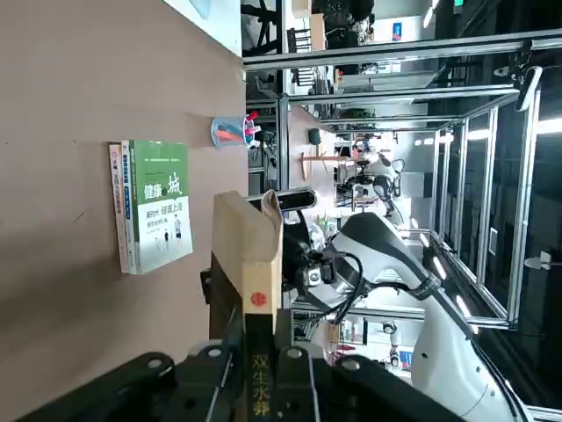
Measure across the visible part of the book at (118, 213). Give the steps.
True span ≈ 22.7 cm
Edges: (114, 144), (123, 272)
Span in pixels = √((123 − 114)² + (272 − 144)²) = 128 px
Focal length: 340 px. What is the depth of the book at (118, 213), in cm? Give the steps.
Distance from the camera = focal length × true span / span in pixels = 340 × 22.7 / 128 = 60.3 cm
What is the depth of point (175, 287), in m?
0.790
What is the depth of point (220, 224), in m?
0.186
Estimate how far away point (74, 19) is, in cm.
50.5
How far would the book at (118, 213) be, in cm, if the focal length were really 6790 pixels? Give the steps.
Distance from the camera = focal length × true span / span in pixels = 6790 × 22.7 / 128 = 1204.2 cm
